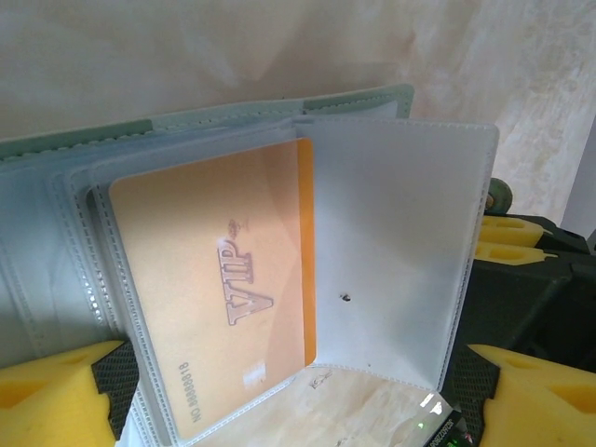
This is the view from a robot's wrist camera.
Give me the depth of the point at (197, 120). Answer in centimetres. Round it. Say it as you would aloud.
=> nine centimetres
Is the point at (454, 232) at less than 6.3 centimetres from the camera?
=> no
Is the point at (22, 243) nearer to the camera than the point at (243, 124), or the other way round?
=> the point at (22, 243)
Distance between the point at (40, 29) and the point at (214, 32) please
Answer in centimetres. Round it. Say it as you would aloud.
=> four centimetres
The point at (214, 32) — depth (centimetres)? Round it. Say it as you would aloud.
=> nine centimetres
